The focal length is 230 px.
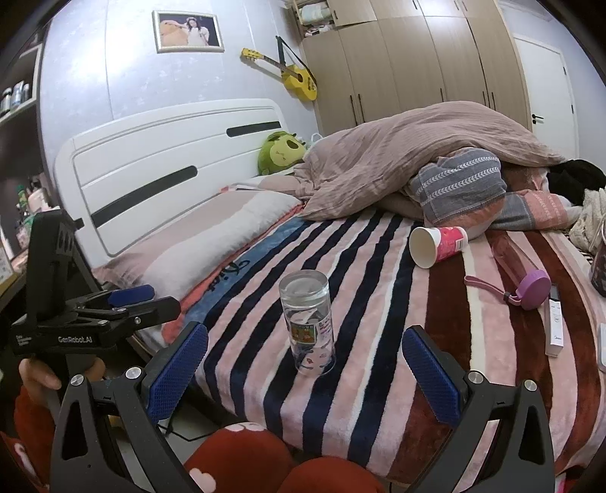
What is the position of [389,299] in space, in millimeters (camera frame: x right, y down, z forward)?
(150, 69, 378)

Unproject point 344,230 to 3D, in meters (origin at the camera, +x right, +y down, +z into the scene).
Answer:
(0.122, -0.081, 0.654)

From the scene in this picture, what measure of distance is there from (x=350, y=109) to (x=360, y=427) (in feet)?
7.604

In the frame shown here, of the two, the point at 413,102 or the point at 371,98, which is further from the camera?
the point at 371,98

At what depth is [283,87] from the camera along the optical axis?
5.186ft

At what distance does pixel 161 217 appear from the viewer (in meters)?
0.806

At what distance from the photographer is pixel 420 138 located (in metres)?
0.535

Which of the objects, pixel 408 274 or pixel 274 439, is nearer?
pixel 274 439

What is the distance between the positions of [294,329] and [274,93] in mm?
1871

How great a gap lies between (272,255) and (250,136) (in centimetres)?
95.7

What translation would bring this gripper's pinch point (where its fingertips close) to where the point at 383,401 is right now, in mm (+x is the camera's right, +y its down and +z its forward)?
(99, 139, 107)

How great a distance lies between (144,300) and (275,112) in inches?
62.61

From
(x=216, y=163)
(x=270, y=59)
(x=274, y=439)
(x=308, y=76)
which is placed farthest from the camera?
(x=308, y=76)

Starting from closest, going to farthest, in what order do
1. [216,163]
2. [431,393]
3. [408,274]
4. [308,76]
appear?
[431,393]
[408,274]
[216,163]
[308,76]

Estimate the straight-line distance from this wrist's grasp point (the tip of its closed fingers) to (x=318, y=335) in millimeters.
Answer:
146

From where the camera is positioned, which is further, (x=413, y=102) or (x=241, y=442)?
(x=413, y=102)

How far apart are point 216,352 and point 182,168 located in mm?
839

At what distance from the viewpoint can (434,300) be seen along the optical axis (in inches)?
13.25

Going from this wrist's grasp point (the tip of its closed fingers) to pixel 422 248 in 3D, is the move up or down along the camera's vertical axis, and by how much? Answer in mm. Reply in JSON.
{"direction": "up", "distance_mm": 56}

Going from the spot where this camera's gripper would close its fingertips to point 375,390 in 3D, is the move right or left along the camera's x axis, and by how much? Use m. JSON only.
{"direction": "right", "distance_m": 0.092}

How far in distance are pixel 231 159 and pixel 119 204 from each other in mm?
632

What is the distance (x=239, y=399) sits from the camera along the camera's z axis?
0.319m

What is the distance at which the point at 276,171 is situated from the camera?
4.080 ft

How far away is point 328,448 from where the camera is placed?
0.242m

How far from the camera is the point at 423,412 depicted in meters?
0.205

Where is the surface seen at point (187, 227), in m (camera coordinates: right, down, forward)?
(-0.368, -0.101, 0.683)

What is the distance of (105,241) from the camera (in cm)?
60.5
